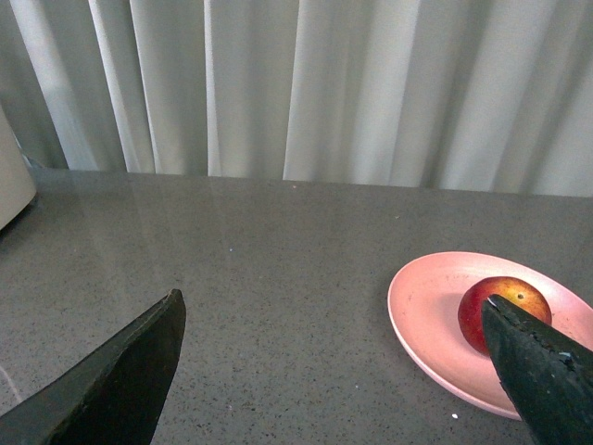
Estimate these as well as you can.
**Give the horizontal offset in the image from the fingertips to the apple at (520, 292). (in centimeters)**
Right by 20.5cm.

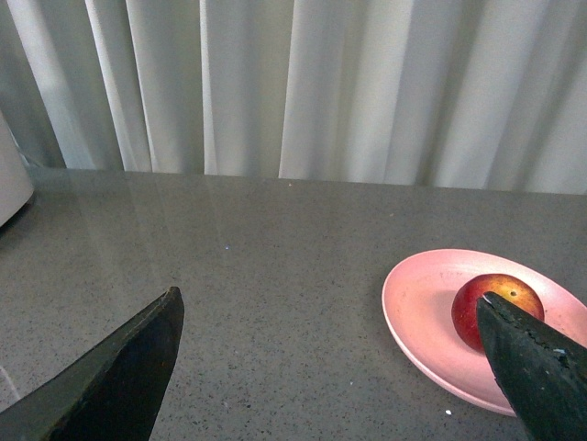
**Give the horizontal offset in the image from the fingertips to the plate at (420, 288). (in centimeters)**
Right by 15.0cm.

